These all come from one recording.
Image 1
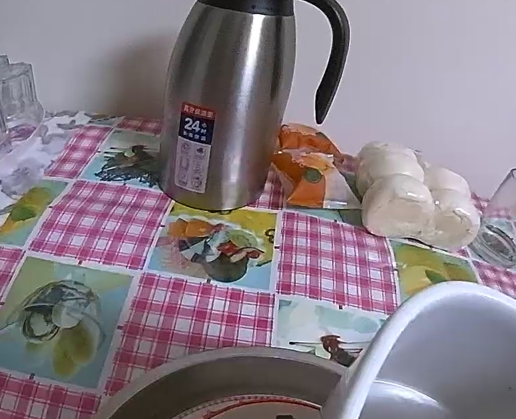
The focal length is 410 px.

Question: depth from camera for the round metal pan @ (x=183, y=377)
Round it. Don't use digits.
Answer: Nine inches

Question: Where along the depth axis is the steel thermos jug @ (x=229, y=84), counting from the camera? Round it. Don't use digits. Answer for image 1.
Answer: Fourteen inches

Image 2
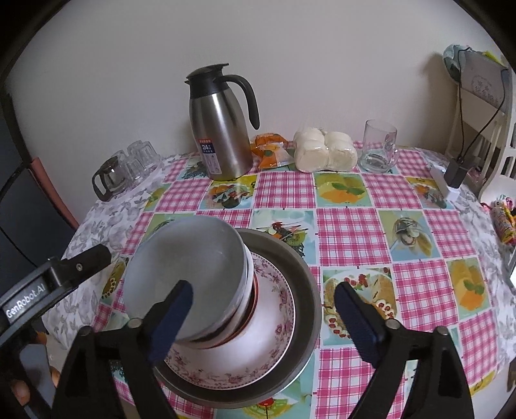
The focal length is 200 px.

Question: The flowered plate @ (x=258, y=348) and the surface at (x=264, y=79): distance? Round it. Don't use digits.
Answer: Twenty-four inches

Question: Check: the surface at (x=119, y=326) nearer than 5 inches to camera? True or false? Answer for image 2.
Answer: False

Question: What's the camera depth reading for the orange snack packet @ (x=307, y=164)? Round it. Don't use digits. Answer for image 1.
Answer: Eighteen inches

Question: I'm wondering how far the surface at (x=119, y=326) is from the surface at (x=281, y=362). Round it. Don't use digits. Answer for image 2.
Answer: Eleven inches

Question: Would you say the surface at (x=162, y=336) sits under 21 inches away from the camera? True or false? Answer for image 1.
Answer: True

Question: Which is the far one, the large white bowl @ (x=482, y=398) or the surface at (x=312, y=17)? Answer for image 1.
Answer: The surface at (x=312, y=17)

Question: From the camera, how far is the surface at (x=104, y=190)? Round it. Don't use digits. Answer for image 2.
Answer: Twenty inches

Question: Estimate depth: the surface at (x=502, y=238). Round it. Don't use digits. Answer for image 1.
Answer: Eighteen inches

